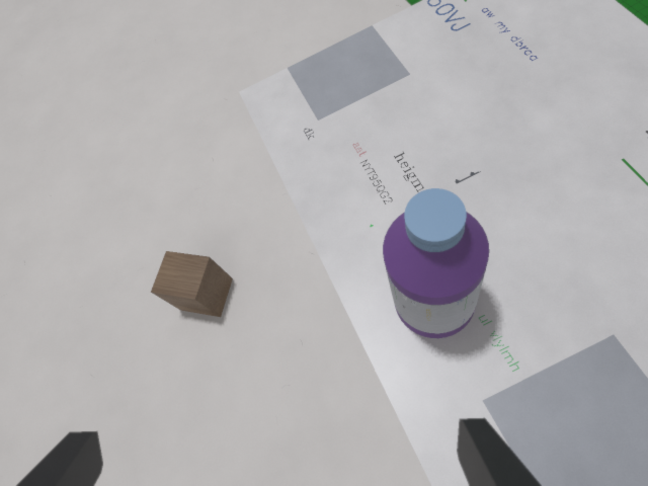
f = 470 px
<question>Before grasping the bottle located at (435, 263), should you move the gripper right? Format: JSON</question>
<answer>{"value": true}</answer>
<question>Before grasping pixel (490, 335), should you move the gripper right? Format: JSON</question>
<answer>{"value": true}</answer>
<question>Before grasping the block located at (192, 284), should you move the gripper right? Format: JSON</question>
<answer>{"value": false}</answer>
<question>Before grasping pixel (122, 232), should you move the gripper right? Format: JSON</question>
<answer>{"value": false}</answer>
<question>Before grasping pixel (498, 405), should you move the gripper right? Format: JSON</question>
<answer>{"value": true}</answer>
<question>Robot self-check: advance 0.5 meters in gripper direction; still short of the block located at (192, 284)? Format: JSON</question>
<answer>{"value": false}</answer>
